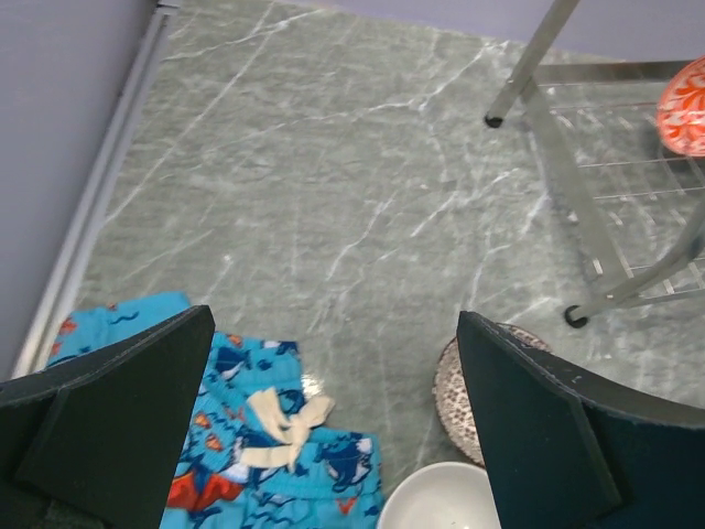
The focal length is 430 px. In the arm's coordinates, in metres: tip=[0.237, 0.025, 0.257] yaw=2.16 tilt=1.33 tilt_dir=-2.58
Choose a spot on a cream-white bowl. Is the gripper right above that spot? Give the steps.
Cream-white bowl: pixel (444, 495)
Where the gripper would land: (309, 409)
Error right in the picture ≈ 0.109 m
Error up in the picture ≈ -0.062 m
Picture right, in the arm's axes = (cos(yaw), sin(yaw)) = (cos(2.16), sin(2.16)) = (-0.556, 0.831)
Picture up, in the arm's axes = (-sin(yaw), cos(yaw)) = (-0.831, -0.556)
Move = error right × picture right + error up × picture up = 0.109 × (-0.556, 0.831) + (-0.062) × (-0.831, -0.556) = (-0.009, 0.125) m
Goal = tip + move = (0.237, 0.025) + (-0.009, 0.125) = (0.228, 0.150) m
Length of the move = √((-0.009)² + 0.125²) = 0.125 m
Lined up (within 0.02 m)? 0.125 ≥ 0.02, so no
